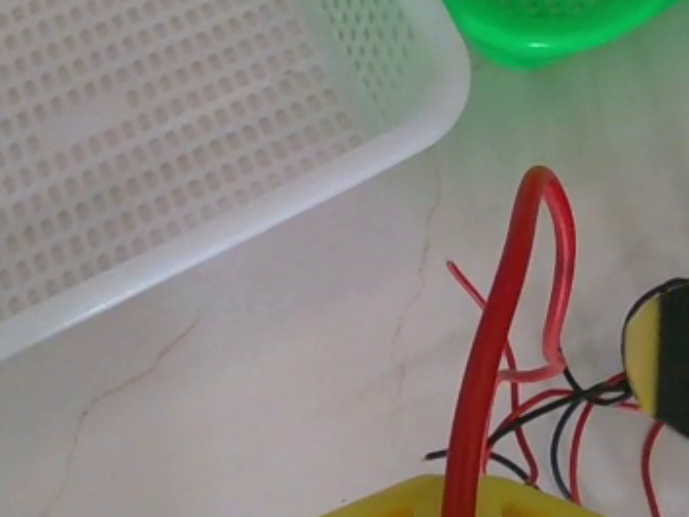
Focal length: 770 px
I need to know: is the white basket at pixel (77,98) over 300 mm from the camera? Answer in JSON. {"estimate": true}
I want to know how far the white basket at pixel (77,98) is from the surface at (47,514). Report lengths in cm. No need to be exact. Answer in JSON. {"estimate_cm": 21}
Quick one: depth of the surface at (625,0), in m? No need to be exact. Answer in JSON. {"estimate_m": 0.32}
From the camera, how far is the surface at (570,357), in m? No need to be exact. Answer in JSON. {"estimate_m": 0.38}
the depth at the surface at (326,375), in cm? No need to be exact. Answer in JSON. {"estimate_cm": 39}
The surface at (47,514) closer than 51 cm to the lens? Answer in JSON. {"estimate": true}
